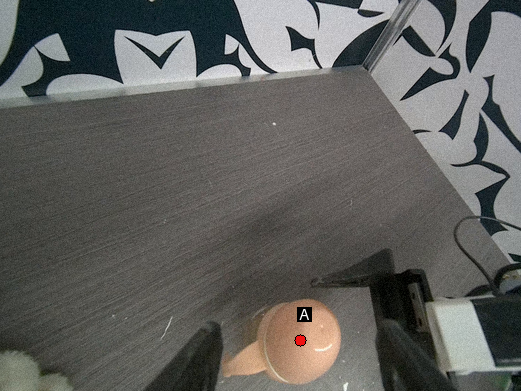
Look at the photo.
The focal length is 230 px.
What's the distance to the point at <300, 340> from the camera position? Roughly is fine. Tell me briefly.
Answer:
About 7 in from the camera.
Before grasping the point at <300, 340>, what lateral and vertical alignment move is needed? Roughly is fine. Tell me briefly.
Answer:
Go 0 in right and 3 in down.
